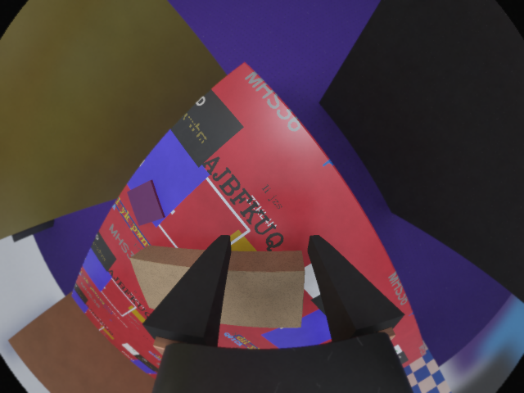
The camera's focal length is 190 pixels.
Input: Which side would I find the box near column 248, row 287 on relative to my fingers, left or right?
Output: Left.
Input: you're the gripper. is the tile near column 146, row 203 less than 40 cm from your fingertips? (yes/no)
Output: Yes.
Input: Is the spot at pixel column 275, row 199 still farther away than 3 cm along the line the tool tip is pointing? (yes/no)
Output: Yes.
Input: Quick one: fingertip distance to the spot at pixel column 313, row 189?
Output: 8.9 cm.
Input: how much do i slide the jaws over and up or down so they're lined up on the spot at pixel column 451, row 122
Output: Right: 38.9 cm / up: 14.5 cm.
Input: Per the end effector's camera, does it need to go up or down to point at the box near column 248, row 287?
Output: Down.
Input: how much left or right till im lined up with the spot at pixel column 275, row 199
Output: Right: 1.0 cm.
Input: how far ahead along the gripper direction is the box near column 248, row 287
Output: 1.5 cm.
